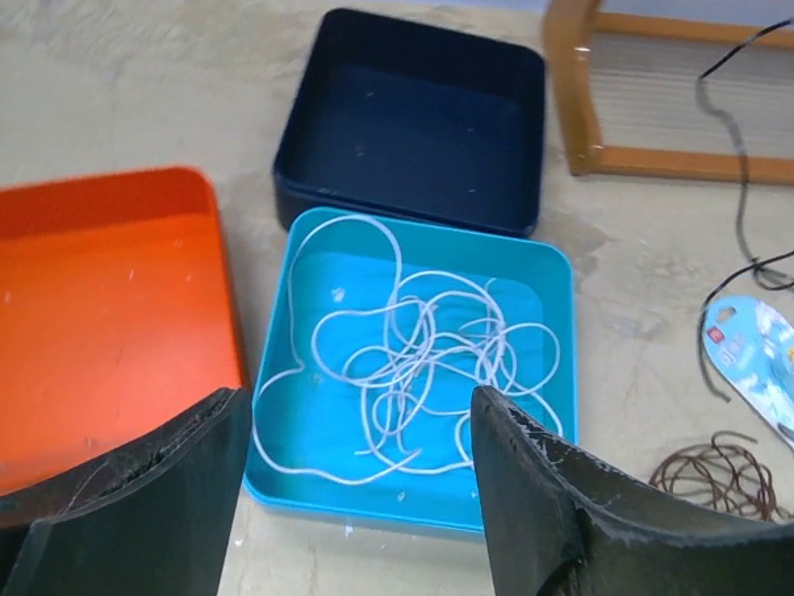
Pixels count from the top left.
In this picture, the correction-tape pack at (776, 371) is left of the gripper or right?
right

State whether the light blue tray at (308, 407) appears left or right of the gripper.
left

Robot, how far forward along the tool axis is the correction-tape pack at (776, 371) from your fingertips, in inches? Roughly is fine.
6 in

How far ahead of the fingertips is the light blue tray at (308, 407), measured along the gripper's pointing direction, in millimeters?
115 mm

